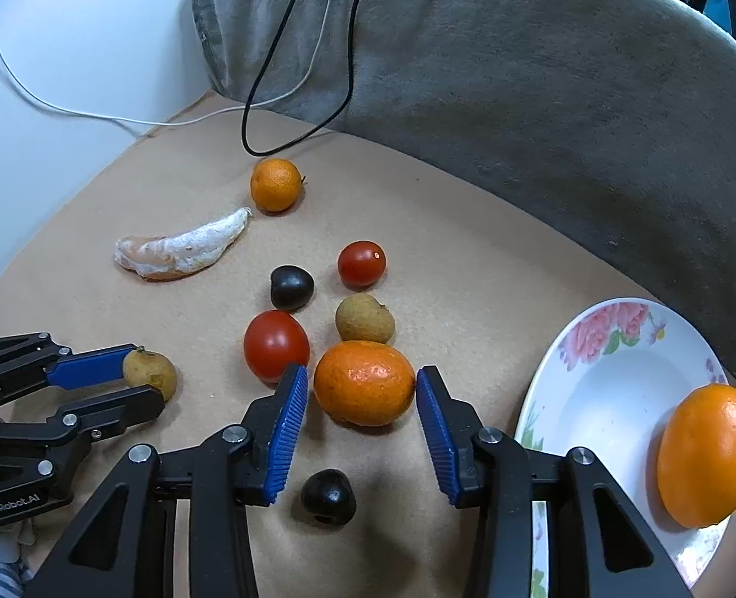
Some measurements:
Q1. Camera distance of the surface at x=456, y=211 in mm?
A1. 207

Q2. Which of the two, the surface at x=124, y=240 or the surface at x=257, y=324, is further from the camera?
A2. surface at x=124, y=240

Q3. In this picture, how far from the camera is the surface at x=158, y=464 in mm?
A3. 62

